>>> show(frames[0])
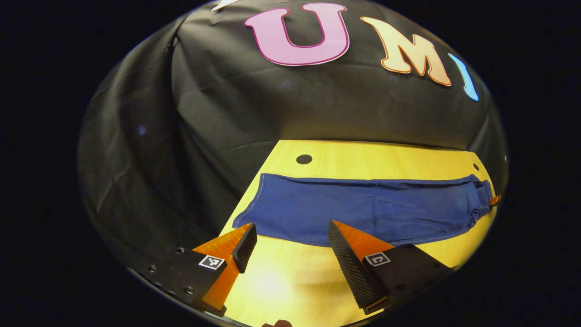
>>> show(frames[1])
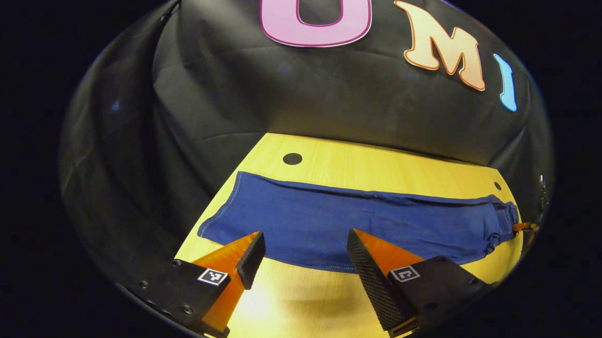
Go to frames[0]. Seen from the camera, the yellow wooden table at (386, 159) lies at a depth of 38.3 centimetres.
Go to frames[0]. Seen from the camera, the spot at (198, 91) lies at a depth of 42.6 centimetres.
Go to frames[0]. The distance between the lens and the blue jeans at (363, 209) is 26.8 centimetres.
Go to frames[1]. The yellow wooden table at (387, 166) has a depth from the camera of 40.7 centimetres.
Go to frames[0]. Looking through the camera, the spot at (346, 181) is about 32.9 centimetres away.
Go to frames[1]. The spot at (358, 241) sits 11.6 centimetres from the camera.
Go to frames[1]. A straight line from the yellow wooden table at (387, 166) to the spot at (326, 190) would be 20.4 centimetres long.
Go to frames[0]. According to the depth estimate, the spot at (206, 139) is 60.0 centimetres from the camera.
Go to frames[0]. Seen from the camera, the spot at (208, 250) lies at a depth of 7.3 centimetres.
